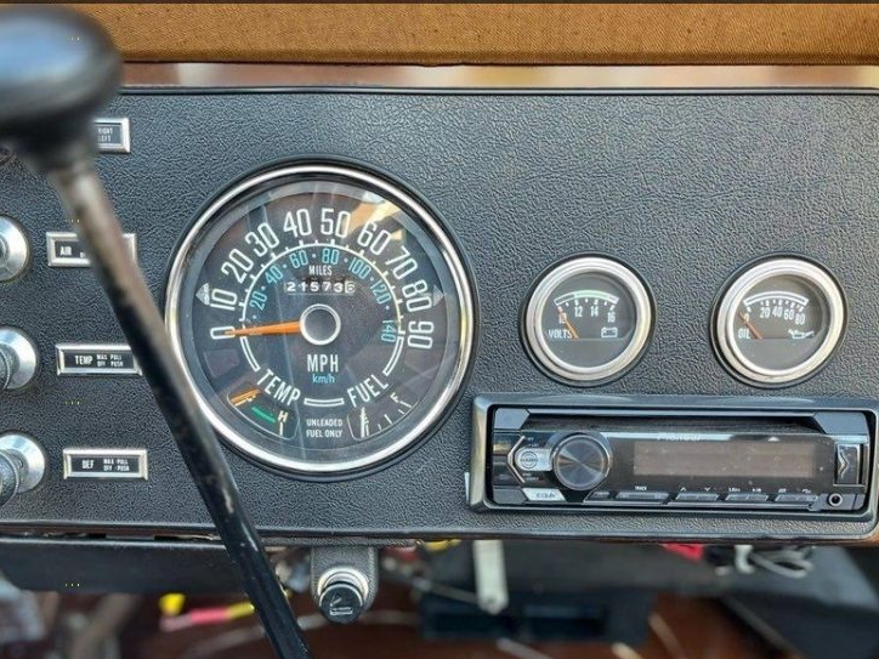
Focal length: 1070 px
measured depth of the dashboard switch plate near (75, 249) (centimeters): 49
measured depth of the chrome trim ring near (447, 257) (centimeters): 50
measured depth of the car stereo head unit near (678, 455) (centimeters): 49
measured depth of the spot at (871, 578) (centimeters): 64
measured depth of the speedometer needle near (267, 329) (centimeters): 50
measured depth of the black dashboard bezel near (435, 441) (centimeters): 51
